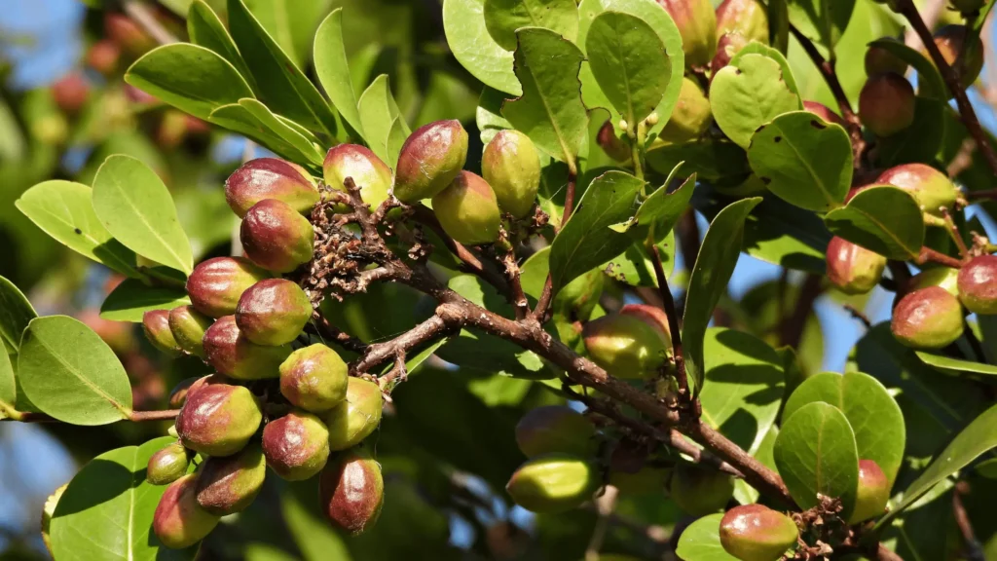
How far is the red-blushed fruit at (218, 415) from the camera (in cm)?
106.6
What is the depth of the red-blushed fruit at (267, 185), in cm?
108.6
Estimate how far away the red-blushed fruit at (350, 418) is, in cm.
107.2
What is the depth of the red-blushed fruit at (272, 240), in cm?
106.9
